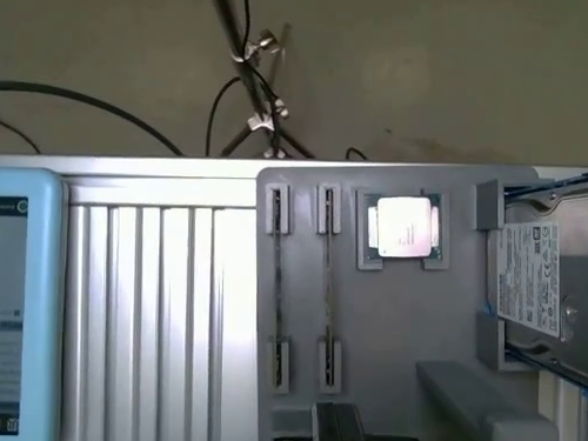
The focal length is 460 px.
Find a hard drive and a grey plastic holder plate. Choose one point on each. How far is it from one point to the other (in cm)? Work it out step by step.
Hard drive: at (578, 291), depth ≈ 22.5 cm
Grey plastic holder plate: at (403, 314), depth ≈ 33.9 cm
Offset across the image ≈ 6.6 cm
Depth offset = 33.9 - 22.5 = 11.4 cm
Distance = √(offset across the image² + depth offset²) = √(6.6² + 11.4²) = 13.2 cm
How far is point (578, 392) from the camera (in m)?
0.348
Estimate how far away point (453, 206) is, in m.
0.338
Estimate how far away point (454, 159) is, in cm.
118.0
